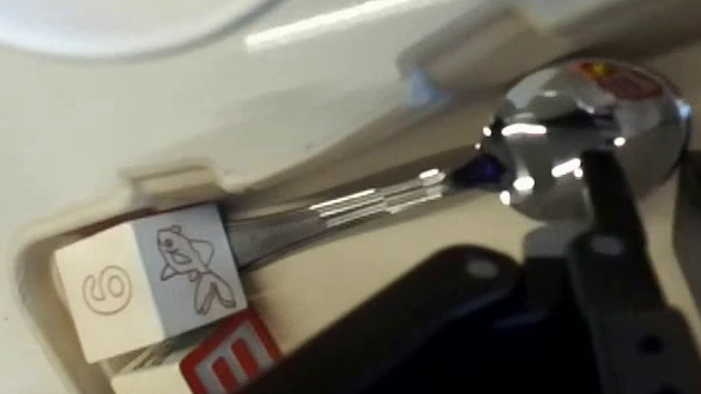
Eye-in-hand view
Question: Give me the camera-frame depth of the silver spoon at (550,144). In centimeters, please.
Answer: ~16.8 centimeters

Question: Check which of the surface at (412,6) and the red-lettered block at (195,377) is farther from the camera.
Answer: the red-lettered block at (195,377)

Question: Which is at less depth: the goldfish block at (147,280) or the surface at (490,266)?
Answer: the surface at (490,266)

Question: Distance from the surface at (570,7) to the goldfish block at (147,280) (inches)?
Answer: ~4.7 inches

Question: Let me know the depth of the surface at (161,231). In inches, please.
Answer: ~9.0 inches

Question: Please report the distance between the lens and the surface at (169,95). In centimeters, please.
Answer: ~24.5 centimeters

